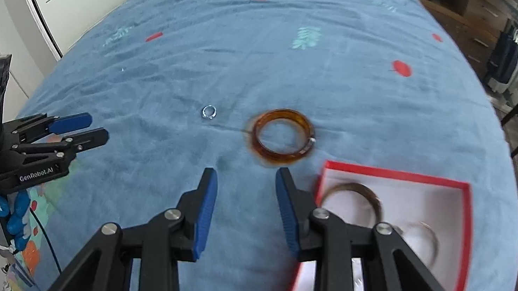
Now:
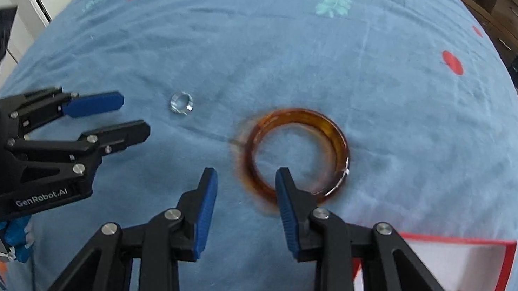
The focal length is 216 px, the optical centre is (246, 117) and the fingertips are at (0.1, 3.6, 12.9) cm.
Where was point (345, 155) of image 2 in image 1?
[312, 132]
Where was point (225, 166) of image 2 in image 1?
[241, 144]
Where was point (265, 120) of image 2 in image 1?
[262, 117]
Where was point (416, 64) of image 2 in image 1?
[366, 74]
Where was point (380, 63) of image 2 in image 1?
[337, 77]
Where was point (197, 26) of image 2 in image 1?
[211, 62]
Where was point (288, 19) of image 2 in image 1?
[273, 54]
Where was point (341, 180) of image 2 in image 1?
[310, 145]
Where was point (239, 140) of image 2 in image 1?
[248, 130]
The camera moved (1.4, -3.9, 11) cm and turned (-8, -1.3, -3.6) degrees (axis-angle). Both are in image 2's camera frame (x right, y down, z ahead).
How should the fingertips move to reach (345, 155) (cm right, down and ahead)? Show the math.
Same point in image 1: (312, 132)
Lens distortion: small
Corrected for the turn = (312, 132) rotated by (8, 1.3, 3.6) degrees = (317, 106)
Shift in y = 106 - 155 = -49 px
Pixels from centre = 106 - 117 = -11 px
Depth = (focal length · move down - pixels from centre · move ahead) / shift = (216 · (-3.9) - (-11) · 11) / (-49) = (-842.4 - (-121)) / (-49) = -721.4 / (-49) = 14.7 cm
Right of the camera ≈ 7.4 cm
Down from the camera ≈ 2.8 cm
Offset = (right, down, depth) - fingertips = (7.4, 2.8, 14.7) - (0.1, 3.6, 12.9) = (7.3, -0.8, 1.8) cm
Between the fingers? no
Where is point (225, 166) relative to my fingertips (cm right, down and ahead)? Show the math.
Same point in image 1: (241, 144)
Lens distortion: small
Corrected for the turn = (241, 144) rotated by (8, 1.3, 3.6) degrees = (245, 114)
Shift in y = 114 - 166 = -52 px
Pixels from centre = 114 - 117 = -3 px
Depth = (focal length · move down - pixels from centre · move ahead) / shift = (216 · (-3.9) - (-3) · 11) / (-52) = (-842.4 - (-33)) / (-52) = -809.4 / (-52) = 15.6 cm
Right of the camera = (x - centre x) · depth / focal length = (225 - 246) · 15.6 / 216 = -1.5 cm
Down from the camera = (y - centre y) · depth / focal length = (166 - 117) · 15.6 / 216 = 3.5 cm
Offset = (right, down, depth) - fingertips = (-1.5, 3.5, 15.6) - (0.1, 3.6, 12.9) = (-1.6, -0.1, 2.7) cm
Between the fingers? no
